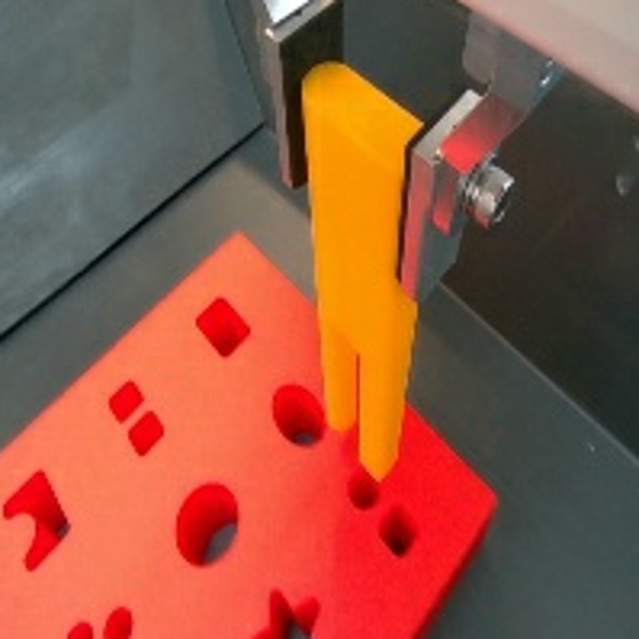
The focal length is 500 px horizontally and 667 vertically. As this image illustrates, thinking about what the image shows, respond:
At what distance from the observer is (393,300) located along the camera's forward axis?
0.146m

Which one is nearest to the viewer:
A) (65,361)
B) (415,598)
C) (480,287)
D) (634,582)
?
(415,598)

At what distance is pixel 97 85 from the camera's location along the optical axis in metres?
0.450

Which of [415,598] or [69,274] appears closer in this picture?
[415,598]

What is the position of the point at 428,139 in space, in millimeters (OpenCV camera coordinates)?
(24, -29, 107)

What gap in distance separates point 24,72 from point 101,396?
0.247m

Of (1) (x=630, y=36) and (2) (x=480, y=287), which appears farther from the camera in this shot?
(2) (x=480, y=287)

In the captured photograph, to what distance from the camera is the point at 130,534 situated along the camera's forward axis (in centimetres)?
28.0

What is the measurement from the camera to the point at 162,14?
1.545 feet

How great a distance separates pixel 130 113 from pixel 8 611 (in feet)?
1.046

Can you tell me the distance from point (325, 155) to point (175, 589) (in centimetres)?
20.4

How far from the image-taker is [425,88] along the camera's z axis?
349 millimetres

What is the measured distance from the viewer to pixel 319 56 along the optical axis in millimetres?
133

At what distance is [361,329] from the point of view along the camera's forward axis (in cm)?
16.8

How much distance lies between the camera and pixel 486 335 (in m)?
0.371

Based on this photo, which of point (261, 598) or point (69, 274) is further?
point (69, 274)

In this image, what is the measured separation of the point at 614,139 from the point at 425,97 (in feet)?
0.444

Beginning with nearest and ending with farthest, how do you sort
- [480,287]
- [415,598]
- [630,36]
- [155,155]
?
[630,36]
[415,598]
[480,287]
[155,155]

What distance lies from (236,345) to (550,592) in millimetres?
237

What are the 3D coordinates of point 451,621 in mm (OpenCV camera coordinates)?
(76, 131, 287)

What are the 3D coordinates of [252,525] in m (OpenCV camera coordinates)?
(-0.037, 0.084, 0.275)

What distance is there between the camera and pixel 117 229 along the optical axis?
451 mm

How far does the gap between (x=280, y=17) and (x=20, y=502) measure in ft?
0.923
